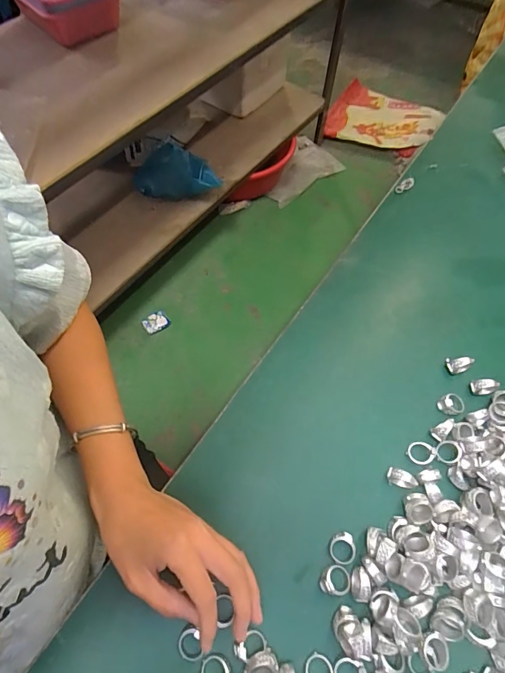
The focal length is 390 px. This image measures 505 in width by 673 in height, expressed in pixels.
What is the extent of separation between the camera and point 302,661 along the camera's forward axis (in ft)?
0.98

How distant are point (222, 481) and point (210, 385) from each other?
757mm

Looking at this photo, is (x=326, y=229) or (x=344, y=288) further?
(x=326, y=229)

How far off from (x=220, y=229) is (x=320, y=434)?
1224mm

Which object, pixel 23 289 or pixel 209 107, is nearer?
pixel 23 289

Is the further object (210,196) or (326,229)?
(326,229)

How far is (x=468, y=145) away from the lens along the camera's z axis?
1.898ft

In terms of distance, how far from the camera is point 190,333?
1202 mm

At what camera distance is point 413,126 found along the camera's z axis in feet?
5.05

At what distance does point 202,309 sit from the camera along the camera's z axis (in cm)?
126.7

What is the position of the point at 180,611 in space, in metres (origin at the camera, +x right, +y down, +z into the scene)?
(-0.052, 0.195, 0.279)

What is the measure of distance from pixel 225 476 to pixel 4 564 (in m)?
0.19

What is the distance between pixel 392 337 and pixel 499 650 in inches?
10.65

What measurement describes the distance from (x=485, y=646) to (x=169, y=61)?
4.215 ft

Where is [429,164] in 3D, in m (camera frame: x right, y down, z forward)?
(0.248, -0.246, 0.557)

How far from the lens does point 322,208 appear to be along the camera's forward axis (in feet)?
5.00

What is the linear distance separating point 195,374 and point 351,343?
0.74m

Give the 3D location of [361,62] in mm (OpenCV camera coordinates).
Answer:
(488, -1244, 1738)

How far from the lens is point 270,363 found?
41.3 centimetres

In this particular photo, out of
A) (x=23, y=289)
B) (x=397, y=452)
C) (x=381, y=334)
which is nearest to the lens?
(x=23, y=289)

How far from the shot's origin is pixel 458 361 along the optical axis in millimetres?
410

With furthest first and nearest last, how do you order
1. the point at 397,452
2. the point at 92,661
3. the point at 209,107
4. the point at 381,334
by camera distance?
the point at 209,107
the point at 381,334
the point at 397,452
the point at 92,661

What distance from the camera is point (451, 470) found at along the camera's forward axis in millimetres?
368
